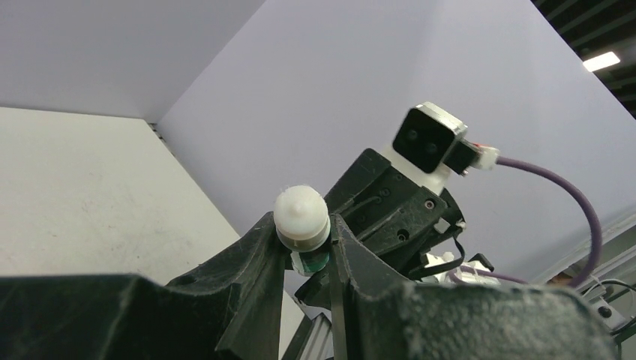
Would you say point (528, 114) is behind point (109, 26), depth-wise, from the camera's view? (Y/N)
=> Y
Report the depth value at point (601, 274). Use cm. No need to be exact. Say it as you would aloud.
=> seventy-one centimetres
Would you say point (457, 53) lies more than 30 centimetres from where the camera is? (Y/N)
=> Y
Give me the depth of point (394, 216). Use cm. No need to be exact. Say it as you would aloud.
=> twenty-two centimetres
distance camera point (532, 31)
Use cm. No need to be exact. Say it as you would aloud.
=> seventy-seven centimetres
